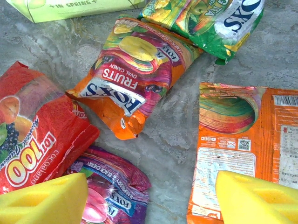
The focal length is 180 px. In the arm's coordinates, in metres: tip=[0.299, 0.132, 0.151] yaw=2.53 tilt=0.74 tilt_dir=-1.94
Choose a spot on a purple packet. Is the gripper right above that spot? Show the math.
Purple packet: at (111, 191)
Spot straight below the gripper: (175, 170)
Gap right in the picture ≈ -0.065 m
Gap up in the picture ≈ -0.019 m
Picture right, in the arm's axes = (cos(yaw), sin(yaw)) = (cos(2.53), sin(2.53)) = (-0.819, 0.574)
Picture up, in the arm's axes = (-sin(yaw), cos(yaw)) = (-0.574, -0.819)
Move = gap right × picture right + gap up × picture up = -0.065 × (-0.819, 0.574) + (-0.019) × (-0.574, -0.819) = (0.064, -0.022) m
Goal = tip + move = (0.299, 0.132) + (0.064, -0.022) = (0.363, 0.110) m
Length of the move = √(0.064² + (-0.022)²) = 0.068 m
Lined up (within 0.02 m)? 0.068 ≥ 0.02, so no
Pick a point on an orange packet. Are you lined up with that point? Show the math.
Orange packet: at (242, 140)
Spot straight below the gripper: (175, 170)
Gap right in the picture ≈ 0.073 m
Gap up in the picture ≈ 0.030 m
Picture right, in the arm's axes = (cos(yaw), sin(yaw)) = (cos(2.53), sin(2.53)) = (-0.819, 0.574)
Picture up, in the arm's axes = (-sin(yaw), cos(yaw)) = (-0.574, -0.819)
Move = gap right × picture right + gap up × picture up = 0.073 × (-0.819, 0.574) + 0.030 × (-0.574, -0.819) = (-0.077, 0.017) m
Goal = tip + move = (0.299, 0.132) + (-0.077, 0.017) = (0.222, 0.149) m
Length of the move = √((-0.077)² + 0.017²) = 0.079 m
Lined up (within 0.02 m)? 0.079 ≥ 0.02, so no
